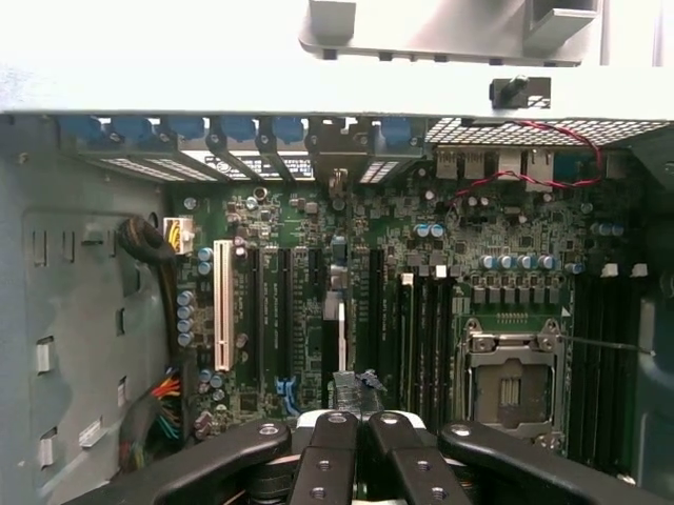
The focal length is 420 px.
Less than 15 cm between the lens and pixel (407, 206)? Return a boolean.
Answer:
false
How far into the scene is pixel (517, 124), counting from the camera? Tell me briefly.
Answer:
I'd say 19.2 cm.
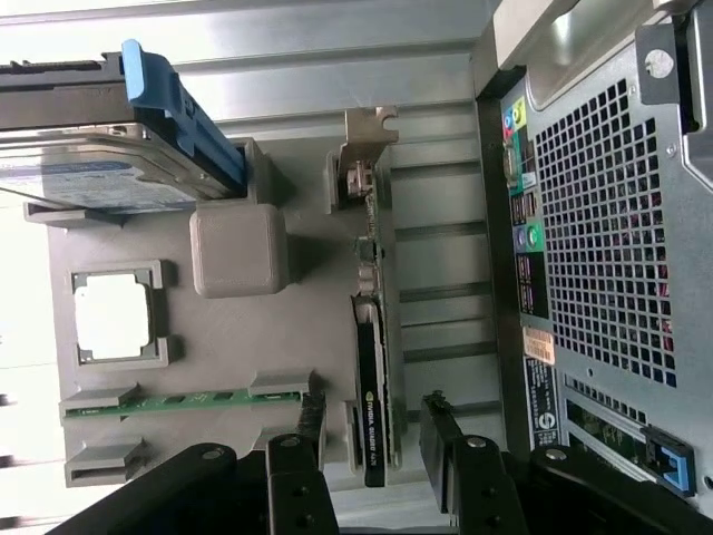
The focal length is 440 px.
Less than 7 cm between the lens and pixel (676, 110)? Return a boolean.
Answer:
false
How far into the scene is pixel (349, 486), counting from the camera? Tell me briefly.
Answer:
I'd say 28.5 cm.
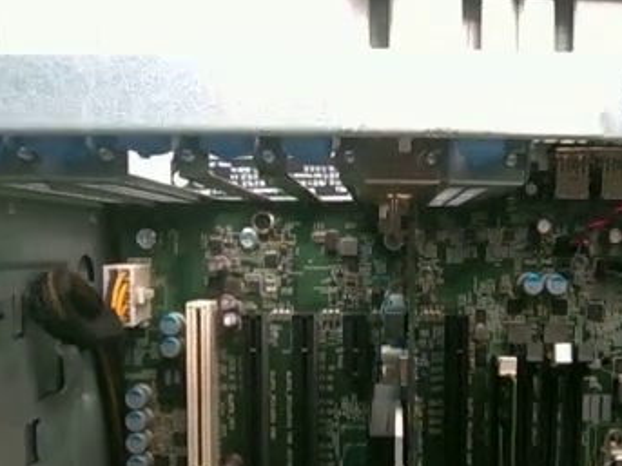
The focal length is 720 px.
Less than 20 cm between the lens and pixel (191, 57)? Return a boolean.
Answer:
true
How far into the scene is pixel (300, 437), counting from the camera? Tell me briefly.
Answer:
I'd say 29.0 cm.
